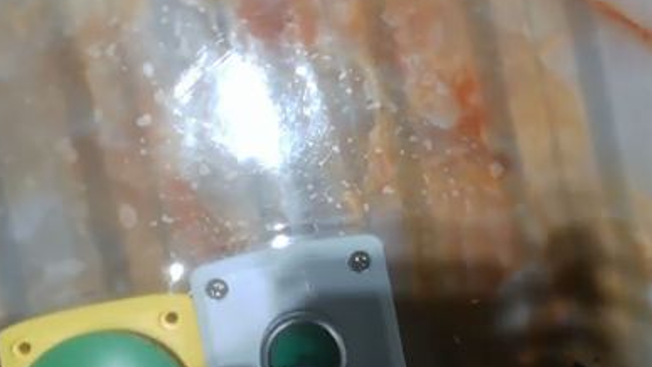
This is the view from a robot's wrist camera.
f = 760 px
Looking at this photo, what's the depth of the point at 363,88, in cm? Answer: 34.3 centimeters.
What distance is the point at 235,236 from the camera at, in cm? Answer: 33.8 centimeters.
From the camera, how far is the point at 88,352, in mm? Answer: 251 millimeters.
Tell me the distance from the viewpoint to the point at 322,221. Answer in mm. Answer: 341 millimeters.
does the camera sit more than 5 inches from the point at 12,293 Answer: Yes.
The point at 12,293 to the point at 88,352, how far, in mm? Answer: 100 millimeters.
